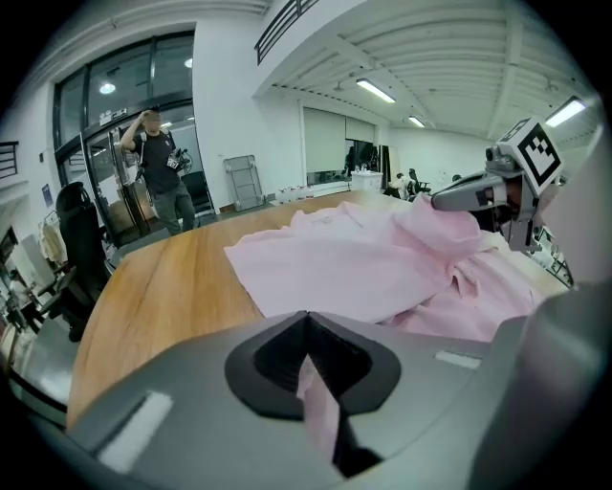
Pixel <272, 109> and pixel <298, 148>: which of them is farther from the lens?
pixel <298, 148>
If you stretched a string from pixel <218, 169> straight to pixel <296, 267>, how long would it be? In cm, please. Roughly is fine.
321
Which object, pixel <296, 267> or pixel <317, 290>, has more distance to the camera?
pixel <296, 267>
